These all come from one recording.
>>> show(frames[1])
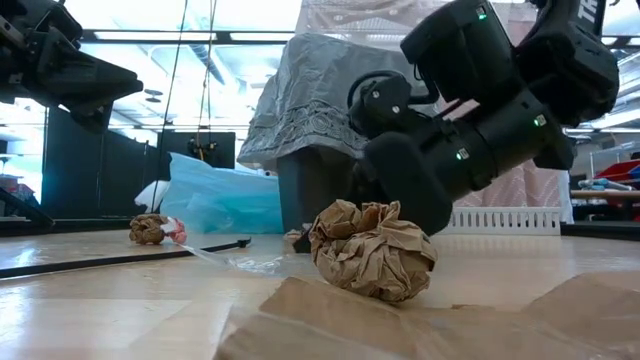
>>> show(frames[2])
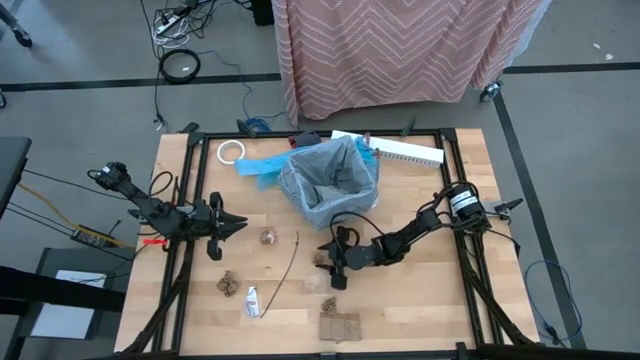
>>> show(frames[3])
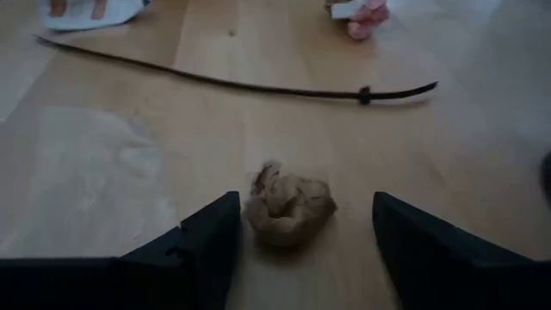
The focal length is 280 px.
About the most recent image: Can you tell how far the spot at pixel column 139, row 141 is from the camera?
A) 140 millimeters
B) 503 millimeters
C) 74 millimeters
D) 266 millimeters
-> A
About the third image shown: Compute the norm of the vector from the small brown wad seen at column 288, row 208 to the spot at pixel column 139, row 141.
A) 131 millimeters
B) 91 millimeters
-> B
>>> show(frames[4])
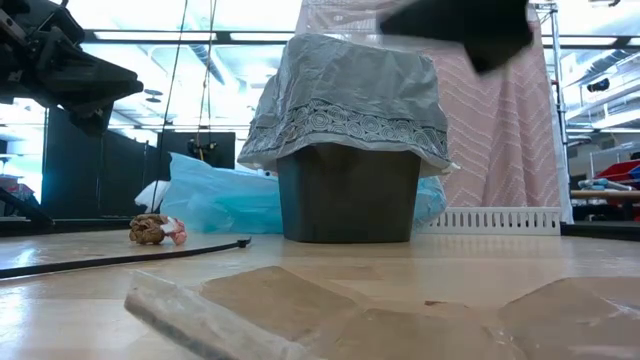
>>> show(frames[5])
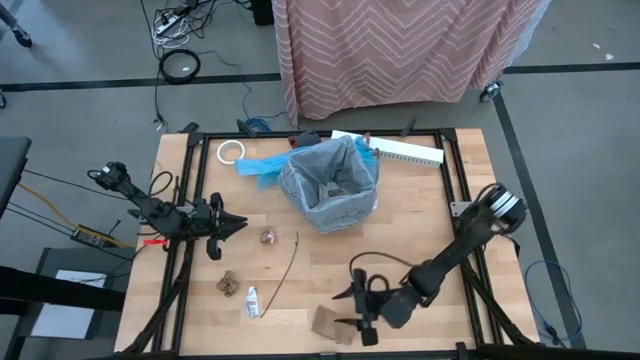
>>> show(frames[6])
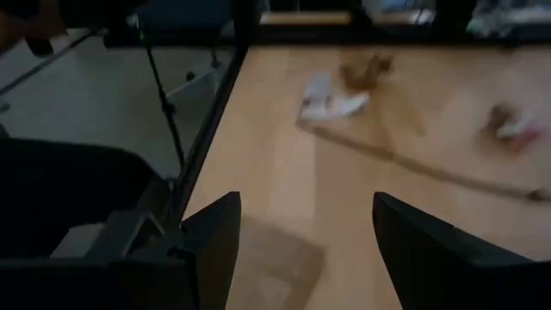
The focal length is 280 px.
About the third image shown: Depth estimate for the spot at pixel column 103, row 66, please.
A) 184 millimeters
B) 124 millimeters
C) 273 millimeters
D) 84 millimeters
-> A
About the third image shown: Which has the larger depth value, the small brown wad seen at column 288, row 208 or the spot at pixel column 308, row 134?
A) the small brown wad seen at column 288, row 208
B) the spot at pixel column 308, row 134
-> B
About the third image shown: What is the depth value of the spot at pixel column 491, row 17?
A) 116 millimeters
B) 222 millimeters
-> B
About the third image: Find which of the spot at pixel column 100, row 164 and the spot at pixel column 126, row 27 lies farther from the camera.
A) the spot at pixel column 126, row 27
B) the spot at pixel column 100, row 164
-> A
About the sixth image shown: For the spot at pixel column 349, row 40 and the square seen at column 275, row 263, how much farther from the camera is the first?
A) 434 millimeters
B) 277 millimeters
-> B
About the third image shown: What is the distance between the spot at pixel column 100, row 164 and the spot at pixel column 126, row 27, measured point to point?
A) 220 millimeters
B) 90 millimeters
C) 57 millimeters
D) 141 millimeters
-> D
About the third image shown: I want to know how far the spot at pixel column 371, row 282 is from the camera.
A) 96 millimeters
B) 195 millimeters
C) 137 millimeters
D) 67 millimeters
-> A
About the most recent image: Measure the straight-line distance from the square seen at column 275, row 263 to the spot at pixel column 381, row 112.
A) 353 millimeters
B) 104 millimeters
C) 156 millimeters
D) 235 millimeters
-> D
